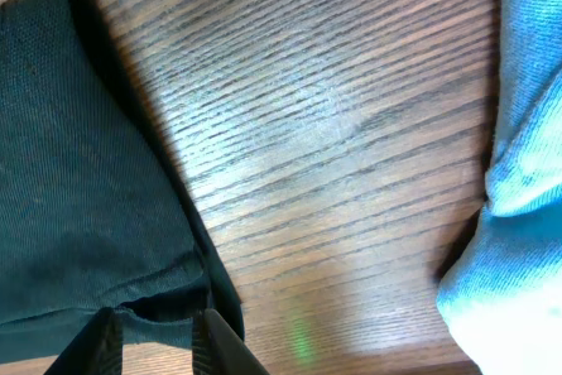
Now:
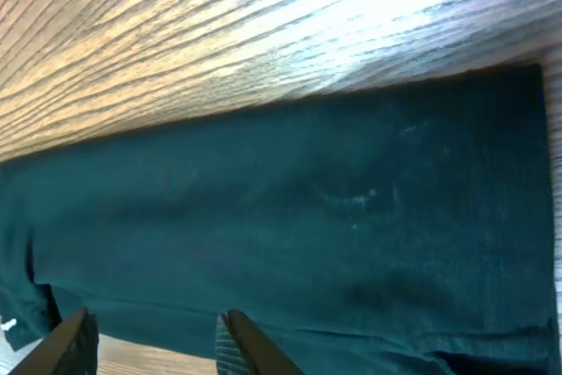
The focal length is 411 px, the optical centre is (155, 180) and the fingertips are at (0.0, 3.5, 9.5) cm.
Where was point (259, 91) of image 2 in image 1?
out of view
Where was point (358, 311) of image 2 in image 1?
[42, 289]
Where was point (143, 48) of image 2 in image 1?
out of view
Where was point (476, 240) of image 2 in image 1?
[106, 189]
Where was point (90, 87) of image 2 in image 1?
out of view
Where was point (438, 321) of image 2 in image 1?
[113, 275]
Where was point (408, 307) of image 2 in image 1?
[83, 270]
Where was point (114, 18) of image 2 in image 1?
out of view
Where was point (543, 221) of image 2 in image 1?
[143, 154]
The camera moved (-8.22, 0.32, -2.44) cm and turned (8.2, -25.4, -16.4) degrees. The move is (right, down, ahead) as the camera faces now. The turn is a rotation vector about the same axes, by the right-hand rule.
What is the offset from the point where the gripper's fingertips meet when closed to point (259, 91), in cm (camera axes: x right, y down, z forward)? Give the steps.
In image 1: out of view, so can't triangulate
Depth by eye ~ 19.2 cm
Right of the camera = (x - centre x) * depth / focal length = (259 - 155) * 19.2 / 411 = 4.9 cm
Down from the camera = (y - centre y) * depth / focal length = (91 - 180) * 19.2 / 411 = -4.2 cm
Offset = (right, down, depth) - fingertips = (4.9, -4.2, 19.2) - (0.0, 3.5, 9.5) = (4.9, -7.7, 9.7) cm
Is that point where the fingertips would close? no
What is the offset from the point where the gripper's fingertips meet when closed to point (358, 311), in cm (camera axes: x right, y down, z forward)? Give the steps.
In image 1: (42, 289)
Lens distortion: small
With the camera's turn undone = (42, 289) rotated by (-8.2, 25.4, 16.4) degrees = (189, 338)
Parallax in x = 189 - 358 = -169 px
Pixels from centre = 189 - 155 = 34 px
Depth = (focal length * move right - pixels from centre * move ahead) / parallax = (411 * (-8.22) - 34 * (-2.44)) / (-169) = (-3378.42 - (-82.96)) / (-169) = -3295.46 / (-169) = 19.5 cm
Right of the camera = (x - centre x) * depth / focal length = (358 - 155) * 19.5 / 411 = 9.6 cm
Down from the camera = (y - centre y) * depth / focal length = (311 - 180) * 19.5 / 411 = 6.2 cm
Offset = (right, down, depth) - fingertips = (9.6, 6.2, 19.5) - (0.0, 3.5, 9.5) = (9.6, 2.7, 10.0) cm
Is that point where the fingertips would close? no
